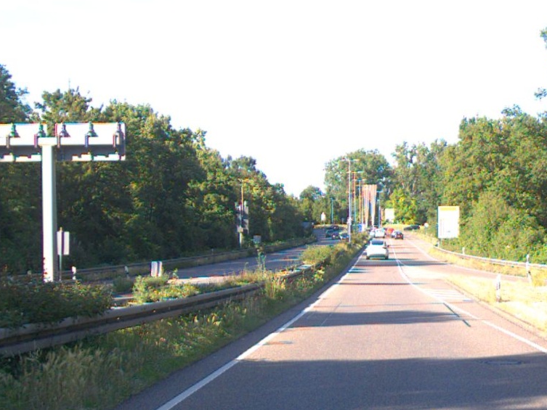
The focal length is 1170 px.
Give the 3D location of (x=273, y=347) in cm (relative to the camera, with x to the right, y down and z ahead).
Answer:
(1, 231, 2004)

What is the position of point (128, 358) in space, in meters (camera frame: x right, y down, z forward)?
(-1.83, 1.87, 15.20)

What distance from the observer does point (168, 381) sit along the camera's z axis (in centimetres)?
1471

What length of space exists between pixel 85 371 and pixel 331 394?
278 centimetres

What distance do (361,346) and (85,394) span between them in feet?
28.2

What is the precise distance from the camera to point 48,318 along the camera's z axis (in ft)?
43.3

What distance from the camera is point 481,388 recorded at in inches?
545

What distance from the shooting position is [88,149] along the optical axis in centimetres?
4830

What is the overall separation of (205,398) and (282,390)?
1.27 m

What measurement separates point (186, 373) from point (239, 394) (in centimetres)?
270

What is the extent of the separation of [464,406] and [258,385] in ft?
9.53

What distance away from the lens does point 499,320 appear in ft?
93.2

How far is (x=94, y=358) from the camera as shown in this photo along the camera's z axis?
12.9m

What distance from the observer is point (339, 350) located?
1927 centimetres

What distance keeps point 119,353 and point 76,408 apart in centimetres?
336

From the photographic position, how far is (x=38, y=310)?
42.9 ft

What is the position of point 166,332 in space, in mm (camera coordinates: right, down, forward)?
(-1835, 2118, 20642)

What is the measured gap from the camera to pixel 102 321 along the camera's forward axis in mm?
16275
